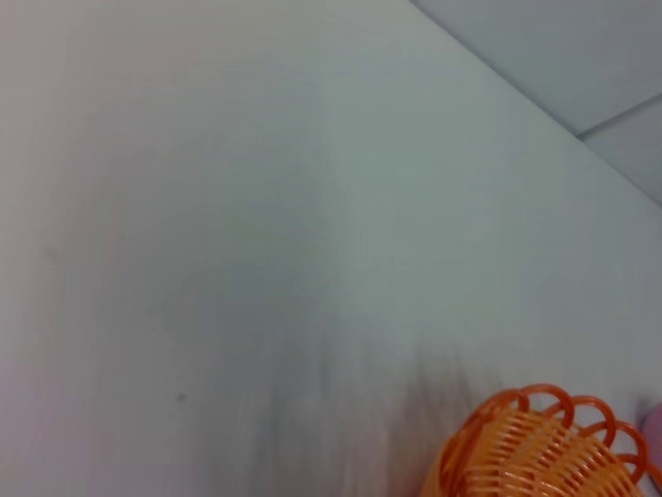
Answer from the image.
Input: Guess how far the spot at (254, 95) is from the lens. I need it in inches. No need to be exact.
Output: 9 in
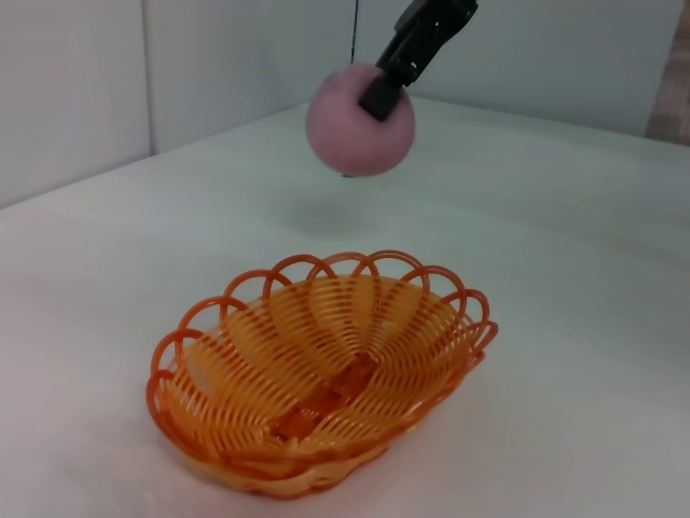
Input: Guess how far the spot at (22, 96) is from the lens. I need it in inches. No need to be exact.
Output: 17 in
